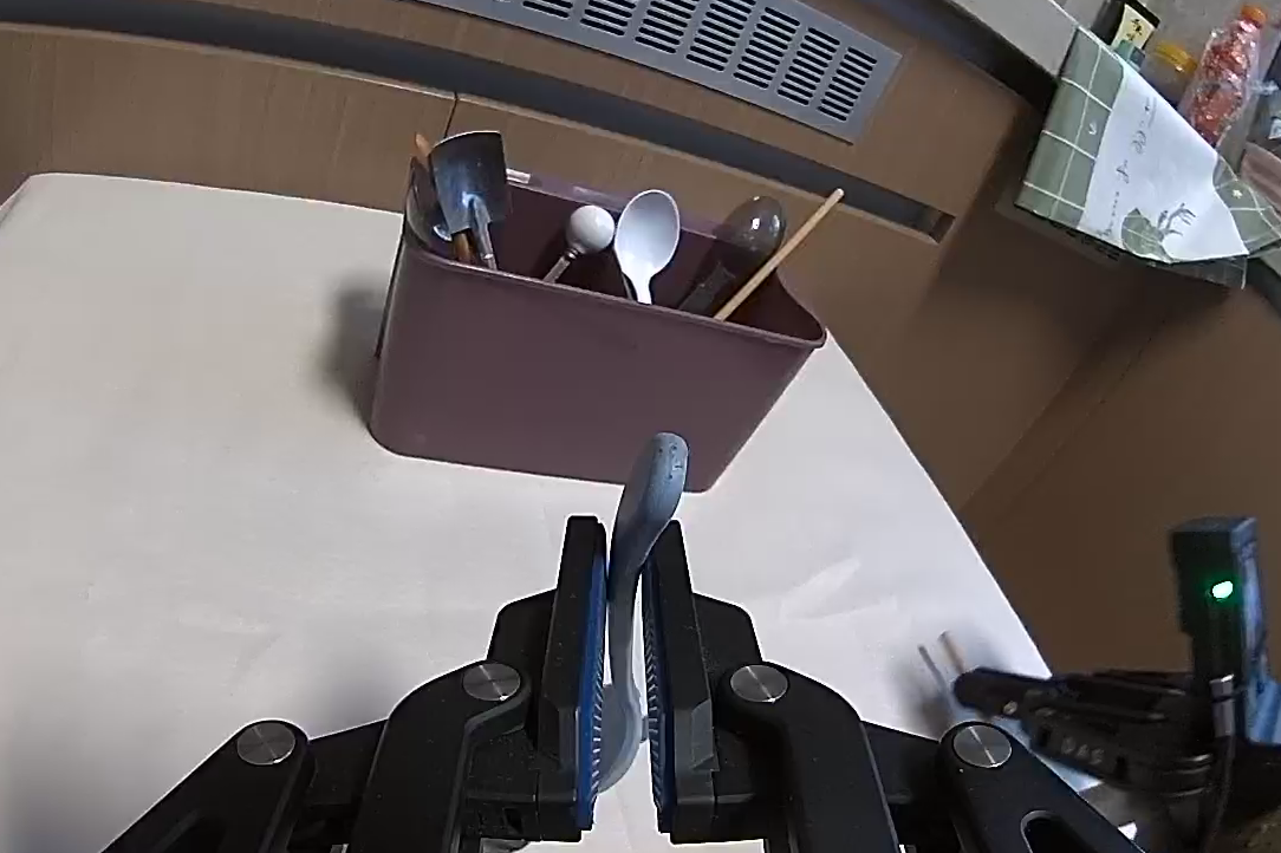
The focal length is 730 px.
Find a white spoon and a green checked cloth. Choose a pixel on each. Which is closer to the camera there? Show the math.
White spoon: at (651, 223), depth ≈ 33.5 cm
Green checked cloth: at (1118, 169), depth ≈ 55.9 cm
Comparison: 33.5 < 55.9
Answer: white spoon
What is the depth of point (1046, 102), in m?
0.545
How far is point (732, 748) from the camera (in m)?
0.074
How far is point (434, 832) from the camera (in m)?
0.054
